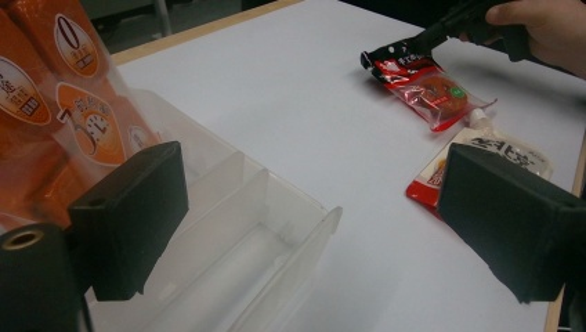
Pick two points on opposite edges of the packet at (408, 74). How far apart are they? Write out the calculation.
Real size ≈ 14.0 cm
Opposite edges: (377, 48), (461, 118)
Size in pixels = √((461 - 377)² + (118 - 48)²) = 109 px
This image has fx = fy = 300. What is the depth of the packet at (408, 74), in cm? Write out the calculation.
Distance = focal length × real size / size in pixels = 300 × 14.0 / 109 = 38.5 cm
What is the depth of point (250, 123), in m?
0.331
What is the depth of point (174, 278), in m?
0.187
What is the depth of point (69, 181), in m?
0.156
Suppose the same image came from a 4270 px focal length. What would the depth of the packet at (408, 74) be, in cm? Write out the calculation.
Distance = focal length × real size / size in pixels = 4270 × 14.0 / 109 = 548.4 cm
